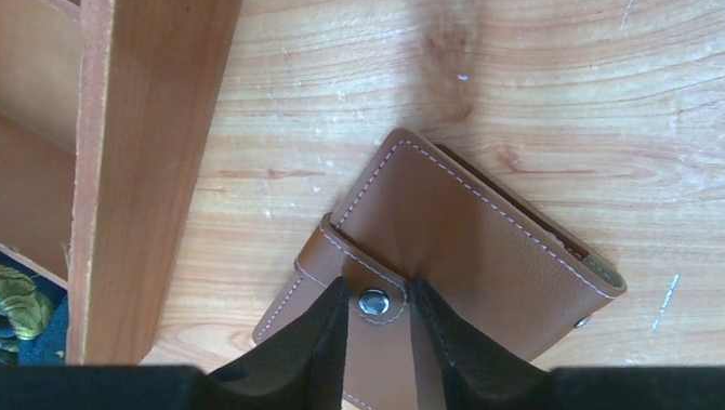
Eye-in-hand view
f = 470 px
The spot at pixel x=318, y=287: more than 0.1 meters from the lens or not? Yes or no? Yes.
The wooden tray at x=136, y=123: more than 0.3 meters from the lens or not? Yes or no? No.
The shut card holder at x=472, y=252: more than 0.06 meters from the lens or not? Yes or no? Yes.
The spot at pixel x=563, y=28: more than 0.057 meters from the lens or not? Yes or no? Yes.
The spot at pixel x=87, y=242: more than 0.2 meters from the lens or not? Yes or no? No.
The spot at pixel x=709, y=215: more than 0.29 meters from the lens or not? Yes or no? No.
